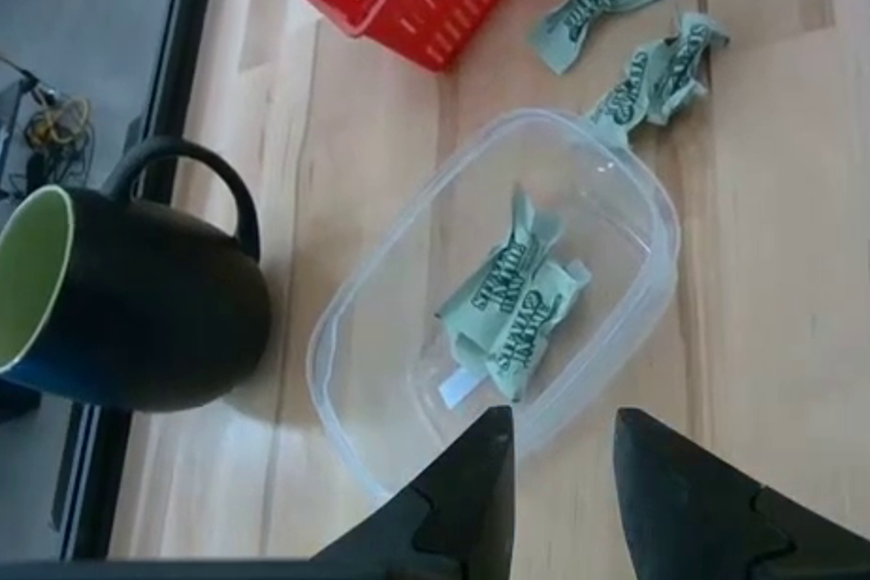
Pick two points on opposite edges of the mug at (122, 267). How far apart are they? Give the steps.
True span ≈ 11.1 cm
Opposite edges: (122, 161), (122, 407)
Span in the image = 407 − 161 = 246 px
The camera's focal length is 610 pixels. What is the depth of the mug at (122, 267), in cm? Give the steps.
Depth = focal length × true span / span in the image = 610 × 11.1 / 246 = 27.5 cm
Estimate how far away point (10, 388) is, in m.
2.140
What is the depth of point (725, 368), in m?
0.208
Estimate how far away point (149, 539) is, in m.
0.347
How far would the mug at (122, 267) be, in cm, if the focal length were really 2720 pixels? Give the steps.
Depth = focal length × true span / span in the image = 2720 × 11.1 / 246 = 122.7 cm
